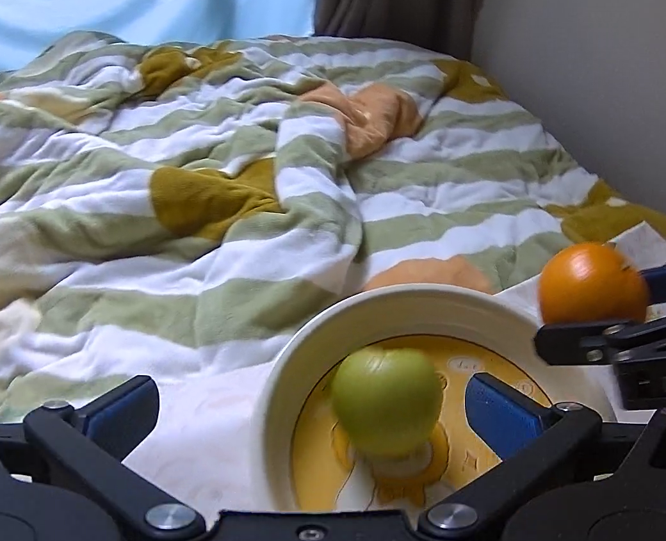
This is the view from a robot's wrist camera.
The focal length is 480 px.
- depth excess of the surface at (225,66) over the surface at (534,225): 10.3 inches
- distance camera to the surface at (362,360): 8.5 inches
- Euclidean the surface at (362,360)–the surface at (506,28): 45.5 inches
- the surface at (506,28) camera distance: 41.6 inches
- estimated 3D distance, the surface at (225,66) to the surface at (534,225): 25.0 inches
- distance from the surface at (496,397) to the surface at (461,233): 19.7 inches
